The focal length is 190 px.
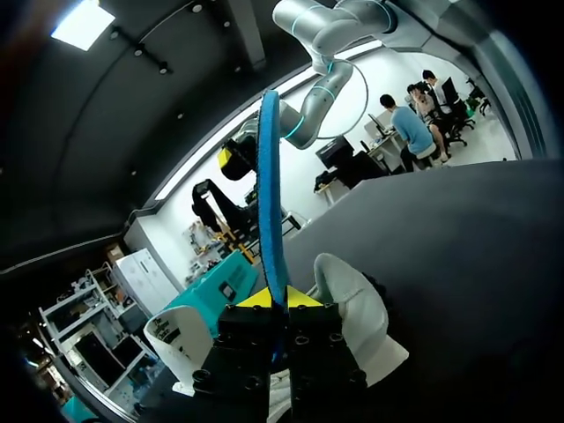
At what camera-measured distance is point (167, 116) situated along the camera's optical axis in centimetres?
240.1

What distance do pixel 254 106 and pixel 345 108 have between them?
1.707 meters

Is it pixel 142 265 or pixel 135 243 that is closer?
pixel 142 265

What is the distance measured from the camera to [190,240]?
11.105ft

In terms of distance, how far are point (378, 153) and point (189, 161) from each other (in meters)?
3.078

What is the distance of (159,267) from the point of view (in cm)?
276.0

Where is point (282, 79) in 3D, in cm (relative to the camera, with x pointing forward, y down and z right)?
(261.5, -237.0, 3.2)

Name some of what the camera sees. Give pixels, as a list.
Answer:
- blue insole (270, 176)

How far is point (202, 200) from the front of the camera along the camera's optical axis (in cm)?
238.7

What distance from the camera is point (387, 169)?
2.043 meters

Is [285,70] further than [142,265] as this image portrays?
Yes

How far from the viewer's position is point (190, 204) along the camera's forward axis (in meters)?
3.342

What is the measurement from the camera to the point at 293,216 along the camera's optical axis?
10.081 feet

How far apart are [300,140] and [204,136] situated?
295.6 centimetres

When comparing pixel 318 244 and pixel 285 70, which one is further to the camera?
pixel 285 70

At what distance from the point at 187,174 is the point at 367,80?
420.9 cm

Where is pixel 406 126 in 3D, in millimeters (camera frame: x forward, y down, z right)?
(1727, -1112, 1567)

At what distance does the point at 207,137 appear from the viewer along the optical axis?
2745 mm
